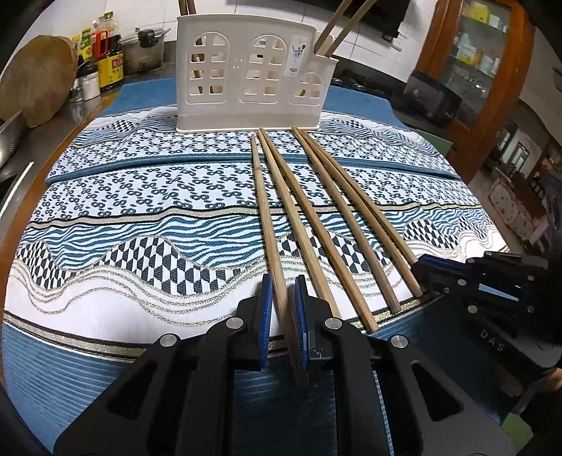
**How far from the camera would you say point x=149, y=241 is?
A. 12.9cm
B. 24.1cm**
A.

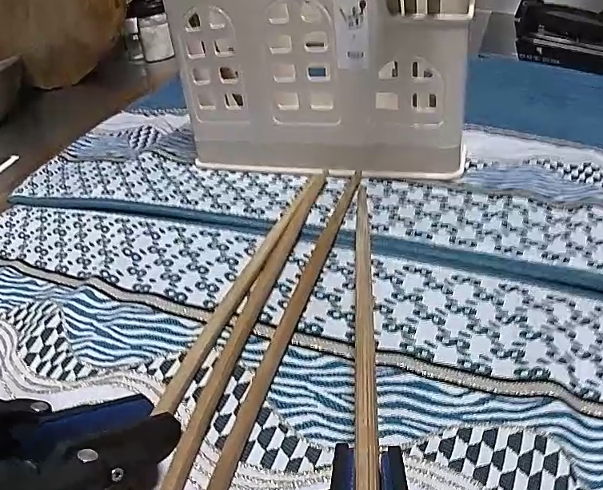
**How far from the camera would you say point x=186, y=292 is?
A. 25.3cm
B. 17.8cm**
A.

